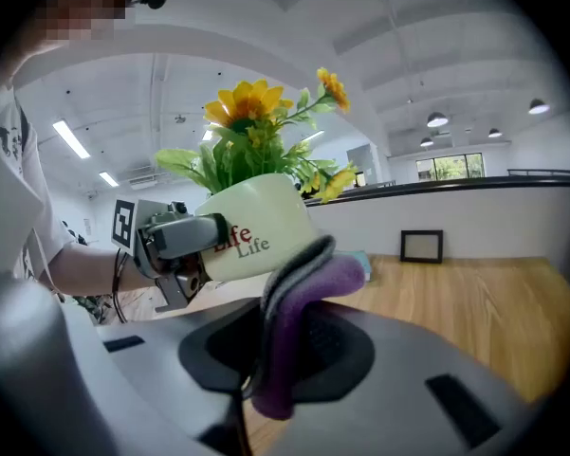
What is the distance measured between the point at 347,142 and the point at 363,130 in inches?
71.87

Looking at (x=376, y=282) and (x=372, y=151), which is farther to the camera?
(x=372, y=151)

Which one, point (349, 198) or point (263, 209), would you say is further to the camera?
point (349, 198)

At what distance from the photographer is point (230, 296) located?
0.48 meters

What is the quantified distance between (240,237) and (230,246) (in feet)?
0.04

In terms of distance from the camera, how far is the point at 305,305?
8.2 cm

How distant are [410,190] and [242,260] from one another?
0.58m

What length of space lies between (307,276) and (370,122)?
4171mm

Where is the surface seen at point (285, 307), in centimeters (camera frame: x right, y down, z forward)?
(0.1, 4.8, 8.0)

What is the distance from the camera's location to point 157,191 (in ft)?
12.01

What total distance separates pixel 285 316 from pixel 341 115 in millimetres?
2565

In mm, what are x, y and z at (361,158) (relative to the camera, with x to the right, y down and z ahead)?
(2574, -2286, 4164)

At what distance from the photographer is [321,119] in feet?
12.75

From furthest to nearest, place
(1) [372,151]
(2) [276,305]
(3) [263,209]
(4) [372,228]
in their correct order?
(1) [372,151], (4) [372,228], (3) [263,209], (2) [276,305]

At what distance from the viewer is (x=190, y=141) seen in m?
3.10

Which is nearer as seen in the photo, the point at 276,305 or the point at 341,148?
the point at 276,305

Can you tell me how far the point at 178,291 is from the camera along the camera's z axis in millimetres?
141

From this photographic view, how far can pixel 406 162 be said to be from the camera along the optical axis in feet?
13.83

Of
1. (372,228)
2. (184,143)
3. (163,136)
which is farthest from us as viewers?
(184,143)

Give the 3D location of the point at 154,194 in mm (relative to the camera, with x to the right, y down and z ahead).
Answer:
(-4305, -1083, 3593)

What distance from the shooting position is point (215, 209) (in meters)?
0.10

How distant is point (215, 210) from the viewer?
0.341 ft

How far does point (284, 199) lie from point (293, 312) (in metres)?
0.08
